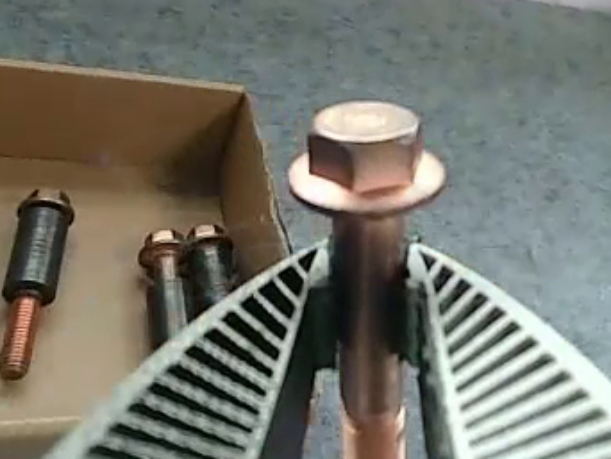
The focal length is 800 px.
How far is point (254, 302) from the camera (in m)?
0.114
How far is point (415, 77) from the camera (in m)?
0.497
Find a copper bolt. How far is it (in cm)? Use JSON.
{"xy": [367, 170], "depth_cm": 11.2}
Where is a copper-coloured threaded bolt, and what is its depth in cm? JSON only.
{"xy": [25, 308], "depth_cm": 28.1}
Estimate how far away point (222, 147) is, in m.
0.366
